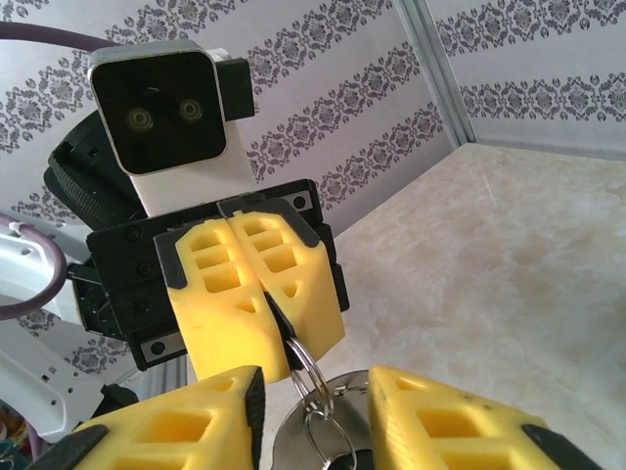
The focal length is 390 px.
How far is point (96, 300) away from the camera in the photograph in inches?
10.38

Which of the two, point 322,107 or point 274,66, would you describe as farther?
point 322,107

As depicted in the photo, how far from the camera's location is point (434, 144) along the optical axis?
843 mm

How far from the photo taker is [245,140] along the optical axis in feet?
2.351

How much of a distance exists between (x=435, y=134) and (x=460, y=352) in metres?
0.558

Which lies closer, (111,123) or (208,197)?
(111,123)

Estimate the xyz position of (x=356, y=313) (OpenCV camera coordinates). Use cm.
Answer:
(6.3, 10.8, 55.8)

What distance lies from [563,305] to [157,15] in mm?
702

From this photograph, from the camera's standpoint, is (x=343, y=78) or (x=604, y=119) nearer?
(x=604, y=119)

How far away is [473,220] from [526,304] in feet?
0.633

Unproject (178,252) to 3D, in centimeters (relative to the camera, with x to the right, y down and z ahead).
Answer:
(-4.5, 0.4, 12.9)

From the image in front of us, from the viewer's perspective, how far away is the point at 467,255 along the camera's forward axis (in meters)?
0.532

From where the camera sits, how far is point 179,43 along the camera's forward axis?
5.73 inches

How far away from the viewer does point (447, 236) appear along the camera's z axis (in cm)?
59.0

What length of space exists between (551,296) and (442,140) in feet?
1.693

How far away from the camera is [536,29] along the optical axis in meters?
0.555

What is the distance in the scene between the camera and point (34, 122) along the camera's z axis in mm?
606
